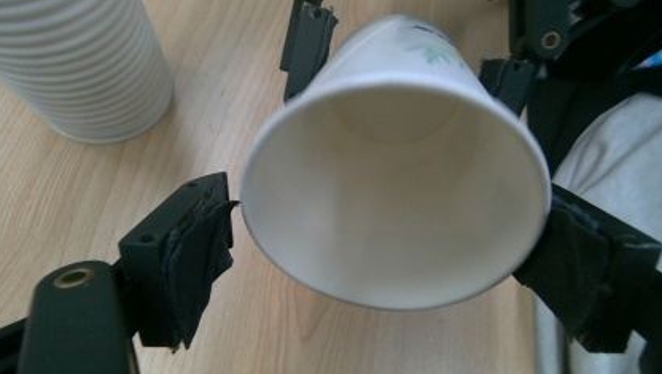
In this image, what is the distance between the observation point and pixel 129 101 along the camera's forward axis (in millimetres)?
175

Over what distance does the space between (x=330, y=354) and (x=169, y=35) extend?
0.217 m

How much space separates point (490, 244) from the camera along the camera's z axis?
0.082m

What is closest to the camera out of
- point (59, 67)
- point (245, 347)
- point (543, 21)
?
point (543, 21)

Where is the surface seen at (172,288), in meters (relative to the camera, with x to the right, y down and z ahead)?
(-0.030, 0.019, 0.065)

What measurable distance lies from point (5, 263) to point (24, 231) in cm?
1.6

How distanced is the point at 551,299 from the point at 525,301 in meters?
0.149

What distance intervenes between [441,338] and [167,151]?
0.602 ft

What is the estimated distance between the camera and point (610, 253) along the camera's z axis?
0.060 m

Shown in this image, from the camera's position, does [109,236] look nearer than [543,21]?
No

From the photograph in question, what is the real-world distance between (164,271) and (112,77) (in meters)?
0.135

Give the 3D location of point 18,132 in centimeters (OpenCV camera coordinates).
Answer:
(-17.1, -3.0, 18.7)

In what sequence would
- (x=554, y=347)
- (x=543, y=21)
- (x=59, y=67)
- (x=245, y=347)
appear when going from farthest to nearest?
(x=554, y=347) > (x=245, y=347) > (x=59, y=67) > (x=543, y=21)

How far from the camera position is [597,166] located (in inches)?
8.46

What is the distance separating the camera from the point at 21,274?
163mm

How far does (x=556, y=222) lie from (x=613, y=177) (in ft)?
0.560

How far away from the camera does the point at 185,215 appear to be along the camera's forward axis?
2.82 inches

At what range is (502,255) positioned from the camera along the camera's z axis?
0.080m

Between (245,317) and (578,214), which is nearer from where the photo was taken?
(578,214)

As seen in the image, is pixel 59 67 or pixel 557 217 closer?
pixel 557 217

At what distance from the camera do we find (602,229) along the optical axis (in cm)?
6.4

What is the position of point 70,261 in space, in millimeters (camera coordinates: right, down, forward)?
(-128, 37, 168)

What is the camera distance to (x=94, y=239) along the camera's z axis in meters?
0.174
